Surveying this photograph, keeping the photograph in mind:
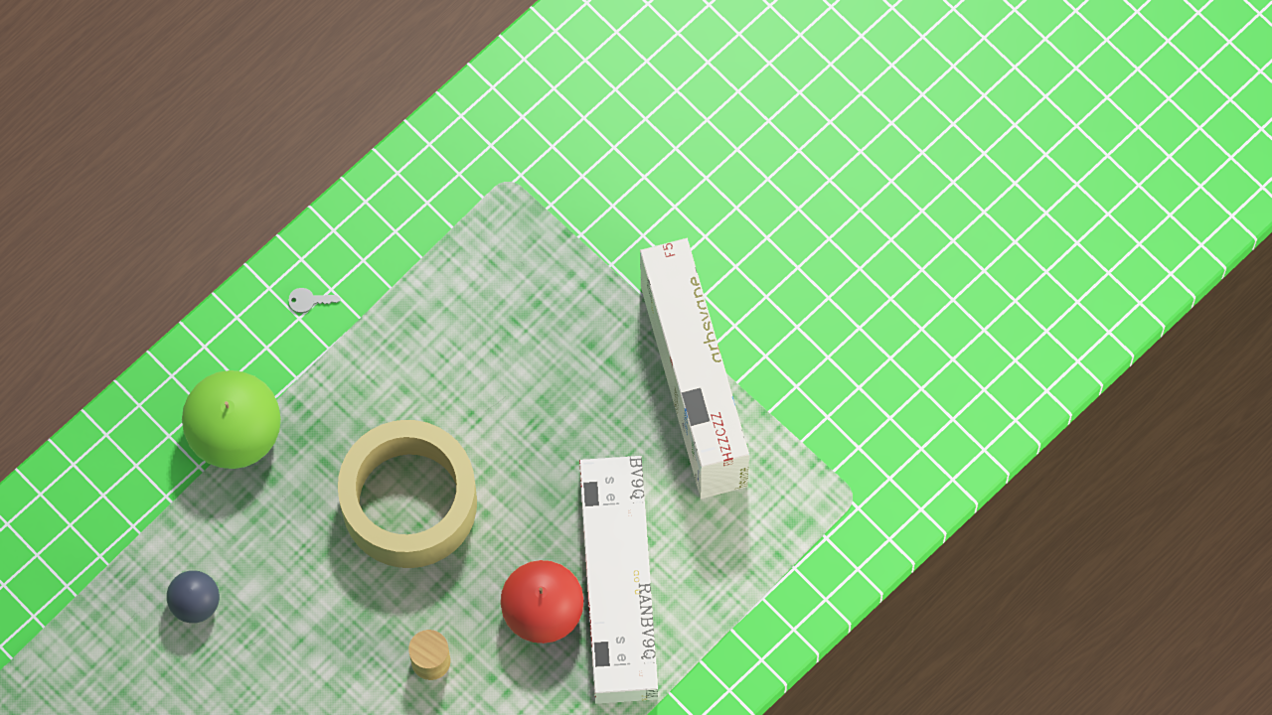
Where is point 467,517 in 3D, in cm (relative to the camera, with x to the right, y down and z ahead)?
(-12.6, 12.0, 378.9)

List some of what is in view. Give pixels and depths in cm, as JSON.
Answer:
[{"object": "ball", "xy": [193, 596], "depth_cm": 377.4}, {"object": "box", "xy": [618, 579], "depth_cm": 378.0}]

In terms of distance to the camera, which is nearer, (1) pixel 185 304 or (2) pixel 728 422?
(2) pixel 728 422

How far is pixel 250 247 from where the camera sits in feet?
15.164

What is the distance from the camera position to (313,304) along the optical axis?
388.1 centimetres

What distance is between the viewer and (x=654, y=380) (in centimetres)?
386.2

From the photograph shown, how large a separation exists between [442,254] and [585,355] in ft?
0.449

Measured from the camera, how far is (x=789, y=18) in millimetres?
3949

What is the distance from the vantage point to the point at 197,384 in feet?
12.505

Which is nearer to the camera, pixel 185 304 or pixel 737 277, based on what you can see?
pixel 737 277

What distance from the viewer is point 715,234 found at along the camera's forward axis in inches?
153.43

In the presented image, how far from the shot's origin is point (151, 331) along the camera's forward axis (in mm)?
4599

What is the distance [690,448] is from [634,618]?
0.453ft

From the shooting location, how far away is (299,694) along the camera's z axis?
3.792 meters

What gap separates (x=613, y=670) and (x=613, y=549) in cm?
9.3

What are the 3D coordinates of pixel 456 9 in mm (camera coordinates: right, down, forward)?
(-166, -323, 4688)

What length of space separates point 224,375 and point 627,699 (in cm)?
38.9
